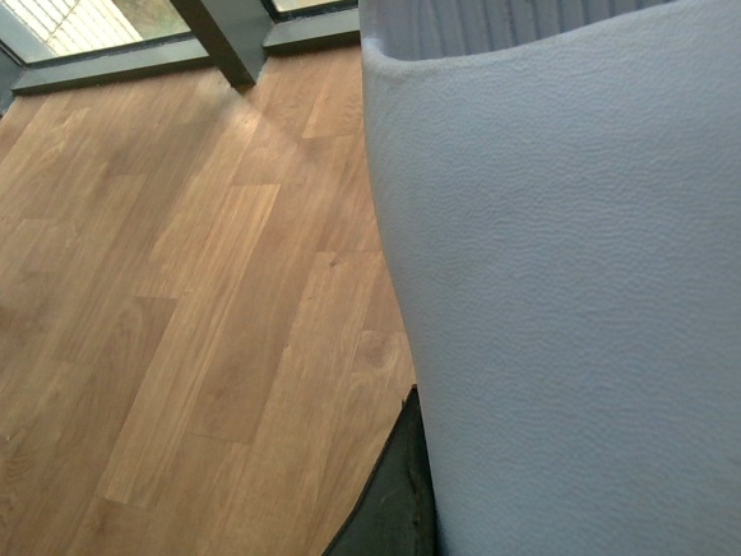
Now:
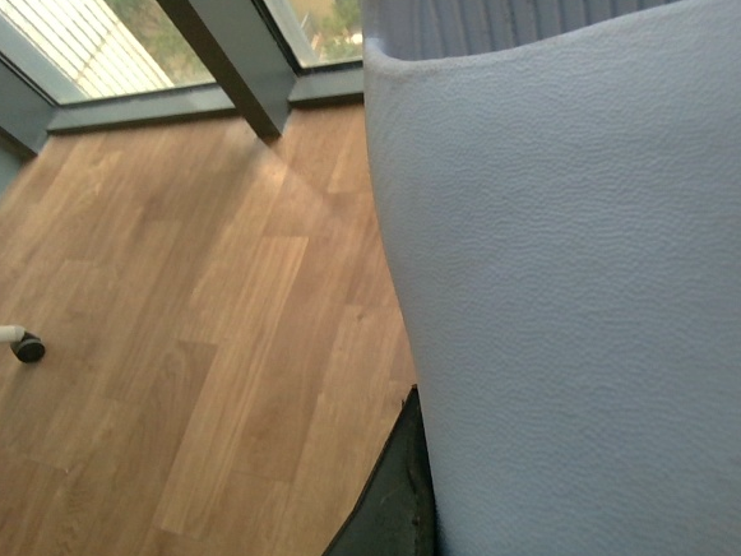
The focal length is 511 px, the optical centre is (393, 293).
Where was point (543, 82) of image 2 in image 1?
moved
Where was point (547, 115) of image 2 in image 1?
moved
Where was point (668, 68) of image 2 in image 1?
moved
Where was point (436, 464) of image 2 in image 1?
on the gripper
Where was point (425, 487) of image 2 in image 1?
on the gripper
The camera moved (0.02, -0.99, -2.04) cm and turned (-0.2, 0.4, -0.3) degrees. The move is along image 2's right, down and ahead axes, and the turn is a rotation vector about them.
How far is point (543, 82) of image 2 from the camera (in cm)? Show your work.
Match in image 1: it moved, so can't triangulate
Depth by eye ≈ 6.1 cm
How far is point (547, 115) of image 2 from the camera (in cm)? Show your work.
Match in image 1: it moved, so can't triangulate
Depth by eye ≈ 6.1 cm
